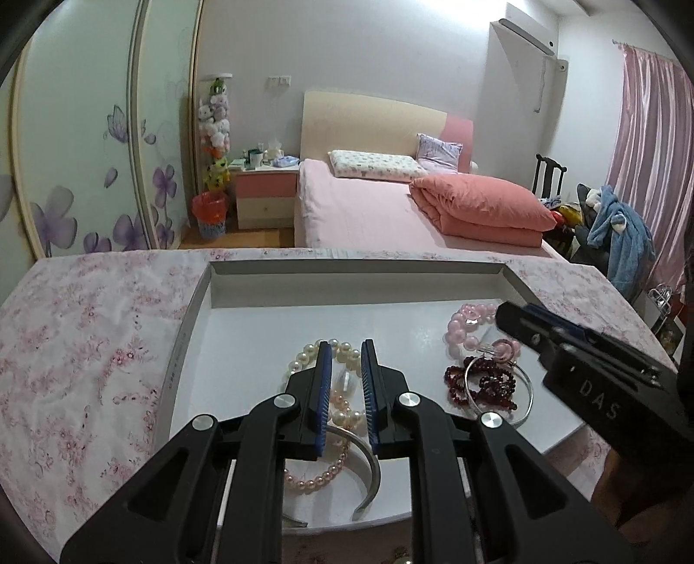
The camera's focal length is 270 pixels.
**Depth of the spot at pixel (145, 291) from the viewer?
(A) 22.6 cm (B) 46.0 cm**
A

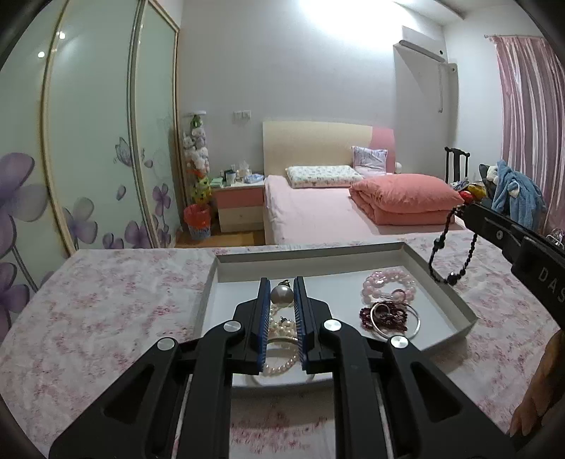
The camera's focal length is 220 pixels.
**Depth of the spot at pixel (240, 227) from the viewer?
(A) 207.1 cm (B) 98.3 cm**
A

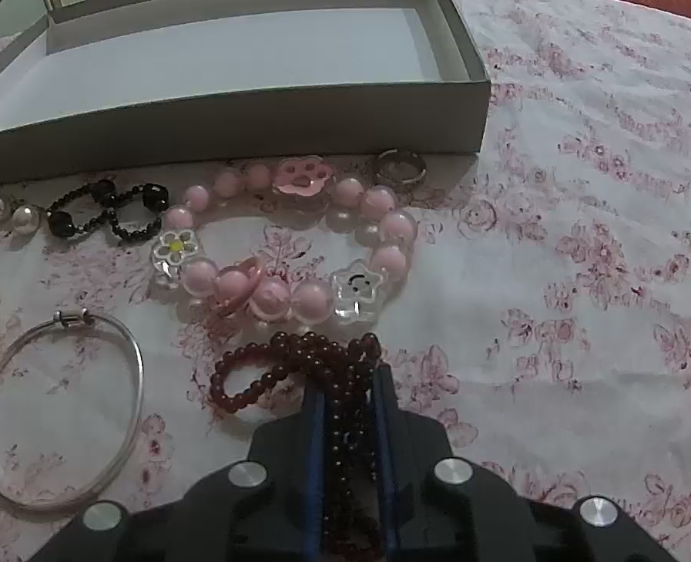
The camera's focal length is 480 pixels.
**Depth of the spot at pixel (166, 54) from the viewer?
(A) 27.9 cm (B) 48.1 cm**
A

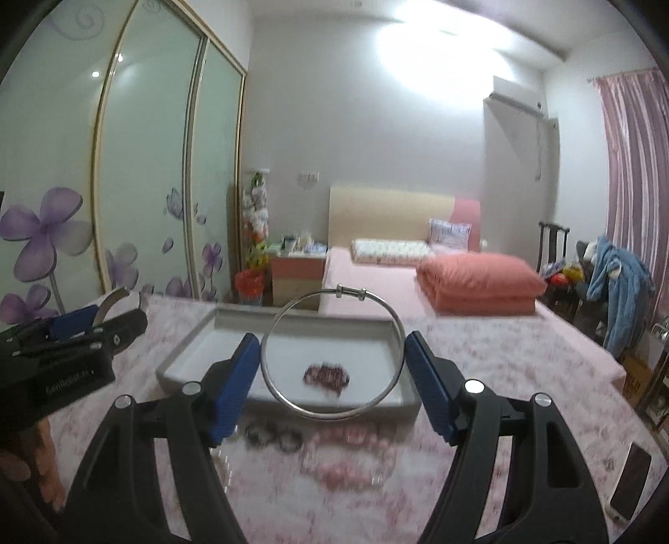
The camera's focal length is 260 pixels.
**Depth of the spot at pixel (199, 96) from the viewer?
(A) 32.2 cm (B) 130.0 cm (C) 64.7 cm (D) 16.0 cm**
B

